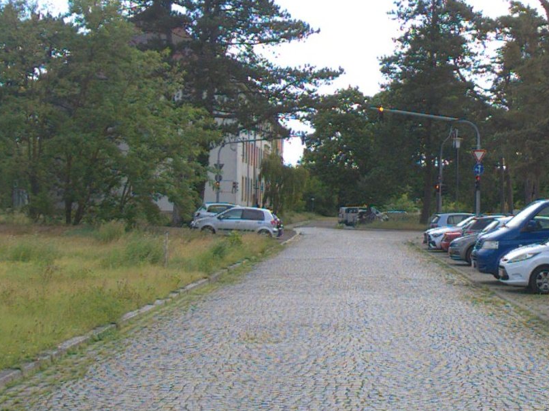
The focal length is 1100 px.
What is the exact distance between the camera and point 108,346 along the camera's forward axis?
42.3 ft

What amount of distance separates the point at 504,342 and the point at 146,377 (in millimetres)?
4881

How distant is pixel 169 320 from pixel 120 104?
3141 cm

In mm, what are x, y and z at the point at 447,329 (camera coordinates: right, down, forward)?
(2275, 1559, 14280)

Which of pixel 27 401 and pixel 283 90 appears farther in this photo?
pixel 283 90

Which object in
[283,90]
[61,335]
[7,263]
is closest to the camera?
[61,335]

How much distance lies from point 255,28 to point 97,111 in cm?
2463

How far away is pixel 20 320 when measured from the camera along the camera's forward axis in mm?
13064

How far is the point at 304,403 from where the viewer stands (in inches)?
344

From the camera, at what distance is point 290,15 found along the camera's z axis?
72.2m

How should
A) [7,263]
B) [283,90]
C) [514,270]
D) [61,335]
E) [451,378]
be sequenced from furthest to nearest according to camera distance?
[283,90]
[7,263]
[514,270]
[61,335]
[451,378]

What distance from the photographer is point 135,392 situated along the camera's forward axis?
9.38m

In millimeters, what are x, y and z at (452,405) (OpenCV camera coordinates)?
(1407, 1520, 8648)

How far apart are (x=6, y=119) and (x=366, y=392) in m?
43.8

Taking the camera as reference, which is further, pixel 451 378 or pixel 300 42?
pixel 300 42

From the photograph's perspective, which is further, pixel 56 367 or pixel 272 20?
pixel 272 20

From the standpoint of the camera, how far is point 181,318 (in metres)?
15.9

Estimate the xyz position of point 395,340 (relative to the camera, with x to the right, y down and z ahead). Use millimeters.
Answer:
(1477, 1567, 13349)

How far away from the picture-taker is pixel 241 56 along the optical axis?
7058 centimetres

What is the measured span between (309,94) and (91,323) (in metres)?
56.1

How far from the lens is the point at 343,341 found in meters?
13.0

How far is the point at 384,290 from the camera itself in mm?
21719

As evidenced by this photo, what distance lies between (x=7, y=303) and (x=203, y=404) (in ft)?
27.3
